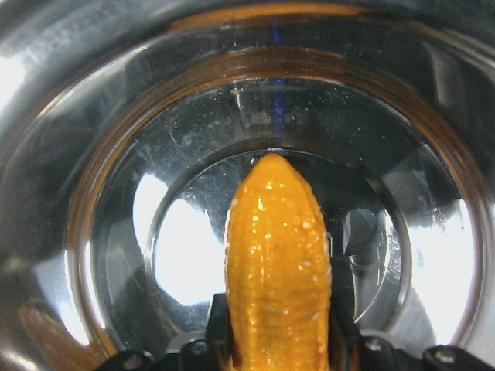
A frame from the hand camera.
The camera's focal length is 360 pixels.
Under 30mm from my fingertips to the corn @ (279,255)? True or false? false
